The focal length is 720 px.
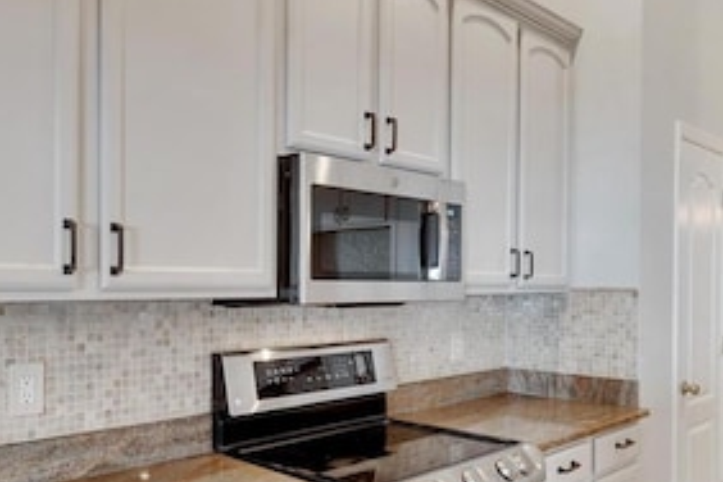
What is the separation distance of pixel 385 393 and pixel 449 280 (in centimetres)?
49

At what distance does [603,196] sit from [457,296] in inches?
40.9

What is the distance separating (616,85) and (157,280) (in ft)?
7.49

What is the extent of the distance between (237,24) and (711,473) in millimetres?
3277

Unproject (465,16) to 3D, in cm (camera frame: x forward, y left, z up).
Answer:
(266, -36, 80)

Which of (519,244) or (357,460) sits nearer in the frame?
(357,460)

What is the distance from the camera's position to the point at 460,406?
118 inches

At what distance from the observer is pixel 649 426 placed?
3.04 metres

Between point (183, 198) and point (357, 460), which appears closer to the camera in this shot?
point (183, 198)

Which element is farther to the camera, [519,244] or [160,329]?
[519,244]

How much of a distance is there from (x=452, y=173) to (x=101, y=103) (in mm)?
1351

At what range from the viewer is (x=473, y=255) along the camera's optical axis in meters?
2.67

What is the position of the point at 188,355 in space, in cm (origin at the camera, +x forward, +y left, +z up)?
(204, 51, -34)

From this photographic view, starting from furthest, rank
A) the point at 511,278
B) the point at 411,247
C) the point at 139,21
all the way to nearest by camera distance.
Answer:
the point at 511,278 > the point at 411,247 > the point at 139,21

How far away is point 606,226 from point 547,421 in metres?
0.94

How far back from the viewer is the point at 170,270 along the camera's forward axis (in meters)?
1.66

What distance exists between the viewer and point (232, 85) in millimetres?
1830

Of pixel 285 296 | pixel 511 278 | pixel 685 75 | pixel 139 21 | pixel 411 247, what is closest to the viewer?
pixel 139 21

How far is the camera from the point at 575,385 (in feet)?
10.4

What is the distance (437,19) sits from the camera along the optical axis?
2.54 meters

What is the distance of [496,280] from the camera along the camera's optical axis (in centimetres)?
275

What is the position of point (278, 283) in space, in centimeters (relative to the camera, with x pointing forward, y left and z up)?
(193, 23, -12)

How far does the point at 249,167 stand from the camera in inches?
73.5
